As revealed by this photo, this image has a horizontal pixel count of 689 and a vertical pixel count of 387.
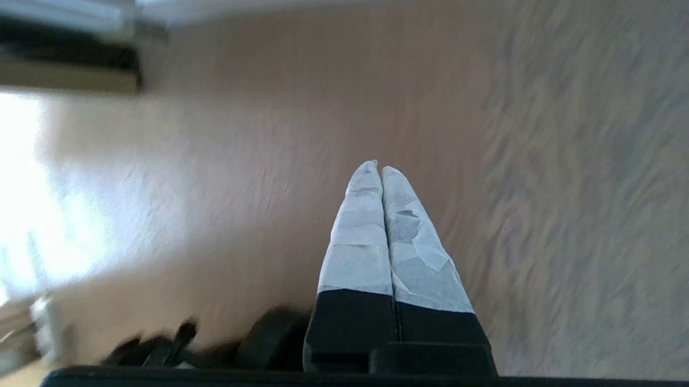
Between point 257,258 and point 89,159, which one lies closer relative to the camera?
point 257,258

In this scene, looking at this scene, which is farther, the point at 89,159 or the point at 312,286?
the point at 89,159

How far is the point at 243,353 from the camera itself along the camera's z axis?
1.400 feet

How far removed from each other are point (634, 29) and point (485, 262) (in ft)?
0.814

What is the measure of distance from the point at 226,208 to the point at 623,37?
1.816 feet

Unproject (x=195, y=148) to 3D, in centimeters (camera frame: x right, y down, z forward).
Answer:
(-26.8, -8.3, 60.8)

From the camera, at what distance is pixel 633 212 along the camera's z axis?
0.308 m

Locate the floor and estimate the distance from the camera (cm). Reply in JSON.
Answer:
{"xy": [387, 107], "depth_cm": 41.1}

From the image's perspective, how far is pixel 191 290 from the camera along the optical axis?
69.2 centimetres

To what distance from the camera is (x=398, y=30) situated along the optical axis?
387 millimetres

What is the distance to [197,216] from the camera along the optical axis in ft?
2.093

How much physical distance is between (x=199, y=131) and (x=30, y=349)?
1147 millimetres

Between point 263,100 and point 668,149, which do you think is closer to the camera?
point 668,149

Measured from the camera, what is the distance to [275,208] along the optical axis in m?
0.534

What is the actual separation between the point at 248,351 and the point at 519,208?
1.154 ft

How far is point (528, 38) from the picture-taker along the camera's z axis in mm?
325

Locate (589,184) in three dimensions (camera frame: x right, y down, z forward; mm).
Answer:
(224, -11, 321)

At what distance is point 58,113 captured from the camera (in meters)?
0.862
